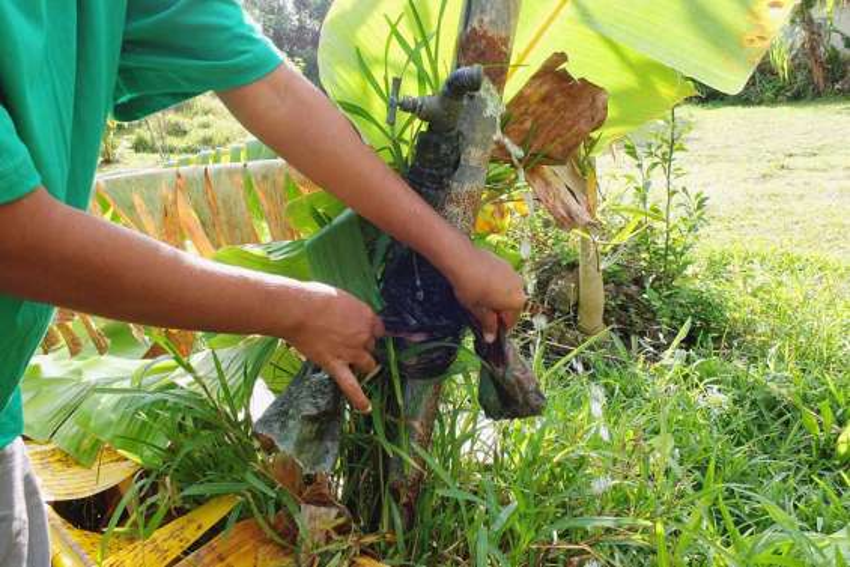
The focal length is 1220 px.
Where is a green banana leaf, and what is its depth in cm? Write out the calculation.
Pixel: (121, 394)
Opposite edges: (27, 418), (271, 355)
Size in the image = √((271 - 27)² + (418 - 355)²) = 252 px
True size ≈ 38.0 cm
Depth = focal length · true size / size in the image = 1220 · 38.0 / 252 = 184.0 cm
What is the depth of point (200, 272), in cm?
134.6
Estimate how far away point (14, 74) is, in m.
1.335
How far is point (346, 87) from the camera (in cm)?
180.8
